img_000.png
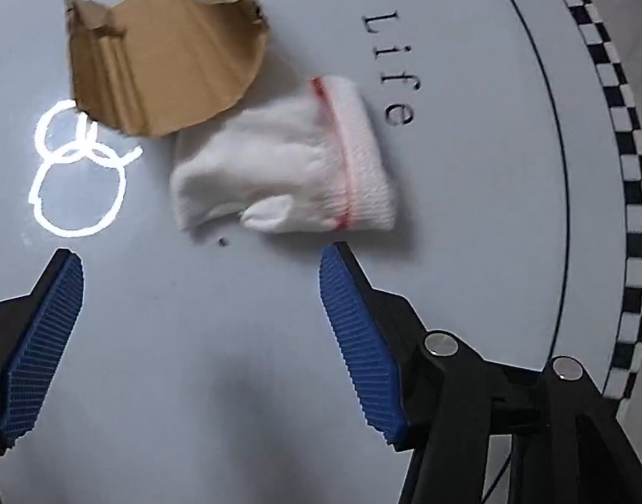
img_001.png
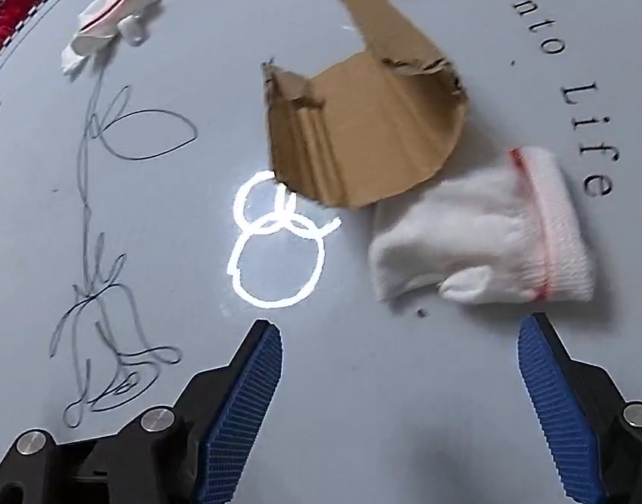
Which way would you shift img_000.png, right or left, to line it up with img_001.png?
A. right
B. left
A.

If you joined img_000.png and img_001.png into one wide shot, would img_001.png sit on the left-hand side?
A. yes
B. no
A.

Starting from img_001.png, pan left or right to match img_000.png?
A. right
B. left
A.

